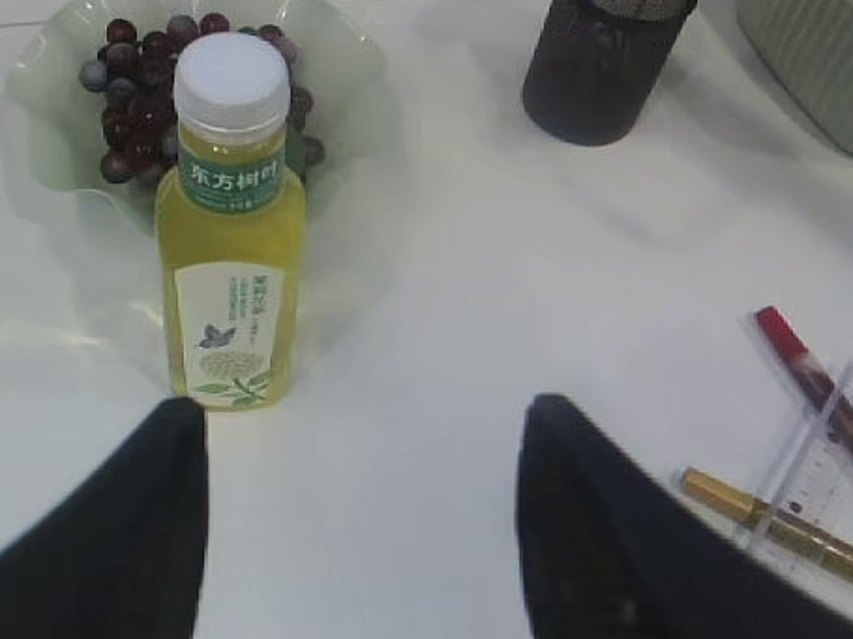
How broad is the bottle? 2.3 in
Can you estimate how wide the white cap actually is? 1.6 in
Give me the depth of the bottle. 13.7 in
From the camera's point of view, which is nearer: the white cap or the gold glitter pen? The white cap
What distance separates the gold glitter pen seen at column 840, row 557 from the white cap seen at column 231, row 77? 14.2 in
